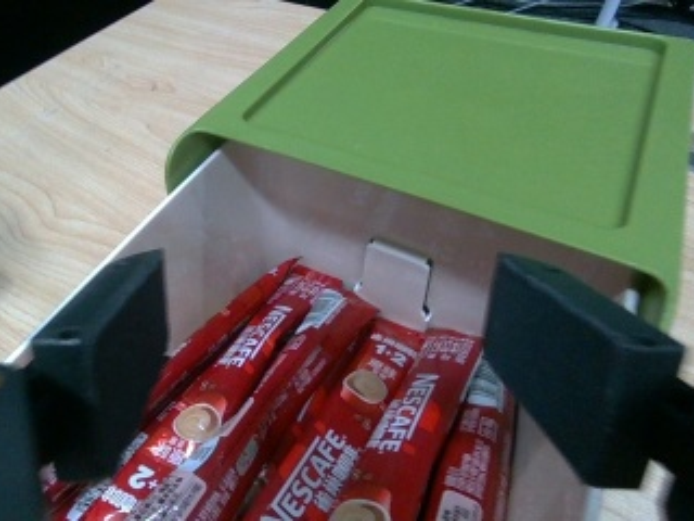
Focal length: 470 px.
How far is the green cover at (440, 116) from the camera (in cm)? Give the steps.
True size ~ 13.6 cm
Edge pixels: (264, 67), (683, 185)
Size in pixels = sqrt((683 - 264)**2 + (185 - 67)**2) = 435 px
Depth = focal length * true size / size in pixels = 470 * 13.6 / 435 = 14.7 cm
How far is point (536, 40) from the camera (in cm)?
18.7
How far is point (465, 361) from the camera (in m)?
0.173
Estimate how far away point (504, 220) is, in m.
0.119
